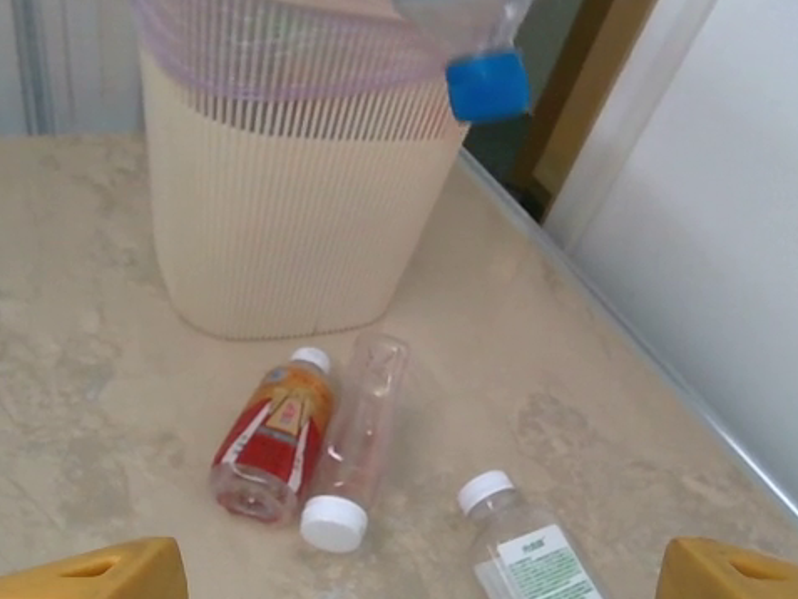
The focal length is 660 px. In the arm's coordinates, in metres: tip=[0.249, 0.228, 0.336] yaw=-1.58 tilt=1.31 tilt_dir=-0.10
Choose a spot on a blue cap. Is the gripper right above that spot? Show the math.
Blue cap: pixel (485, 84)
Spot straight below the gripper: below the image
Error right in the image ≈ 0.024 m
Error up in the image ≈ 0.193 m
Image right, in the arm's axes = (cos(yaw), sin(yaw)) = (cos(-1.58), sin(-1.58)) = (-0.009, -1.000)
Image up, in the arm's axes = (-sin(yaw), cos(yaw)) = (1.000, -0.009)
Move = error right · image right + error up · image up = 0.024 · (-0.009, -1.000) + 0.193 · (1.000, -0.009) = (0.193, -0.026) m
New position = tip + move = (0.249, 0.228) + (0.193, -0.026) = (0.442, 0.202) m
Length of the move = √(0.193² + (-0.026)²) = 0.195 m
Lined up (within 0.02 m)? 0.195 ≥ 0.02, so no
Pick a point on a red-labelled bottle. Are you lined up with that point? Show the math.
Red-labelled bottle: pixel (263, 464)
Spot straight below the gripper: below the image
Error right in the image ≈ -0.021 m
Error up in the image ≈ 0.193 m
Image right, in the arm's axes = (cos(yaw), sin(yaw)) = (cos(-1.58), sin(-1.58)) = (-0.009, -1.000)
Image up, in the arm's axes = (-sin(yaw), cos(yaw)) = (1.000, -0.009)
Move = error right · image right + error up · image up = -0.021 · (-0.009, -1.000) + 0.193 · (1.000, -0.009) = (0.193, 0.019) m
New position = tip + move = (0.249, 0.228) + (0.193, 0.019) = (0.442, 0.247) m
Length of the move = √(0.193² + 0.019²) = 0.194 m
Lined up (within 0.02 m)? 0.194 ≥ 0.02, so no
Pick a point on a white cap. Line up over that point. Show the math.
White cap: pixel (333, 522)
Spot straight below the gripper: below the image
Error right in the image ≈ 0.028 m
Error up in the image ≈ 0.167 m
Image right, in the arm's axes = (cos(yaw), sin(yaw)) = (cos(-1.58), sin(-1.58)) = (-0.009, -1.000)
Image up, in the arm's axes = (-sin(yaw), cos(yaw)) = (1.000, -0.009)
Move = error right · image right + error up · image up = 0.028 · (-0.009, -1.000) + 0.167 · (1.000, -0.009) = (0.167, -0.030) m
New position = tip + move = (0.249, 0.228) + (0.167, -0.030) = (0.416, 0.198) m
Length of the move = √(0.167² + (-0.030)²) = 0.170 m
Lined up already (within 0.02 m)? 0.170 ≥ 0.02, so no
